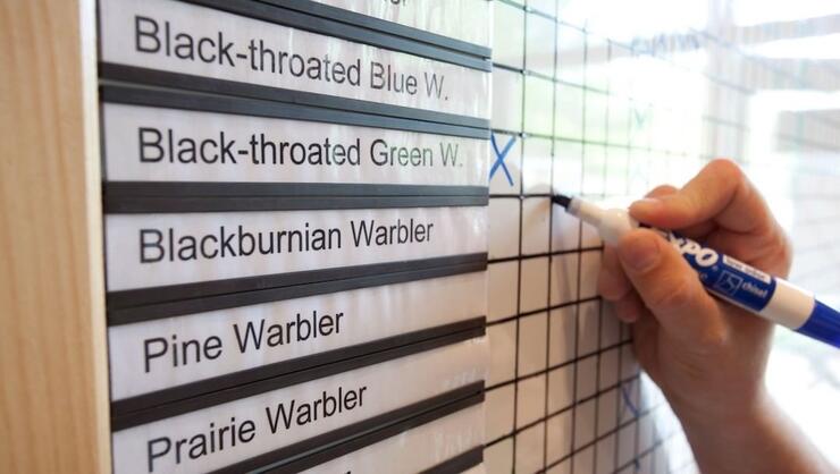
Can you tell how far the laminated label card seen at (279, 151) is from the camera in cm? Tell me briefly.
The camera is 21 centimetres from the laminated label card seen at (279, 151).

What's the distance between the black magnetic strip seen at (276, 93) and the laminated label card seen at (279, 151) in cm? Tell me briefly.
About 2 centimetres apart.

